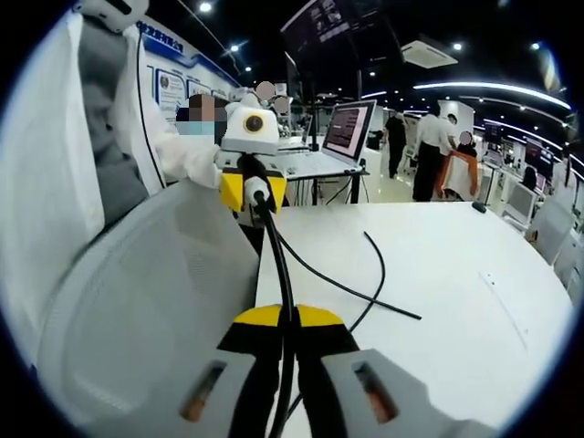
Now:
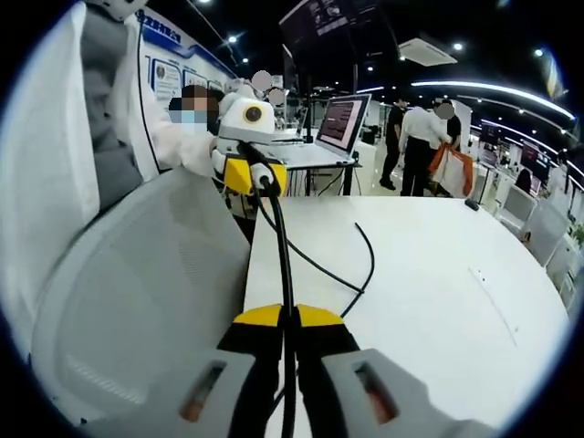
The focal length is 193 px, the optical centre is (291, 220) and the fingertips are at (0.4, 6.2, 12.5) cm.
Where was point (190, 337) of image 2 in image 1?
[198, 349]
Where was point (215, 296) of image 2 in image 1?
[225, 308]
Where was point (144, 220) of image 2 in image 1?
[150, 234]
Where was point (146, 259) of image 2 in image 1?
[153, 273]
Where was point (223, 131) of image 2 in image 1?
[224, 143]
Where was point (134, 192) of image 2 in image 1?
[139, 206]
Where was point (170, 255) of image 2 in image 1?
[177, 268]
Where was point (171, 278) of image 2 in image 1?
[178, 292]
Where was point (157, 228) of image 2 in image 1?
[163, 241]
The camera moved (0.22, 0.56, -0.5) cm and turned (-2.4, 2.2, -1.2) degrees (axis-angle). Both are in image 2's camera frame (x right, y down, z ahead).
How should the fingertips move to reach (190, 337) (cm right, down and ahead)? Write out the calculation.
Match in image 1: (198, 349)
Lens distortion: too large to triangulate
Depth by eye ≈ 22.3 cm
Right of the camera ≈ -15.4 cm
Down from the camera ≈ 17.7 cm
From the fingertips = (right, down, depth) − fingertips = (-15.4, 17.7, 22.3) − (0.4, 6.2, 12.5) = (-15.8, 11.5, 9.8) cm
Is that point where the fingertips would close? no
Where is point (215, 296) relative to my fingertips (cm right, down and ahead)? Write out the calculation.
Match in image 1: (225, 308)
Lens distortion: too large to triangulate
Depth by eye ≈ 30.8 cm
Right of the camera ≈ -13.6 cm
Down from the camera ≈ 13.6 cm
From the fingertips = (right, down, depth) − fingertips = (-13.6, 13.6, 30.8) − (0.4, 6.2, 12.5) = (-14.0, 7.4, 18.3) cm
Is that point where the fingertips would close? no
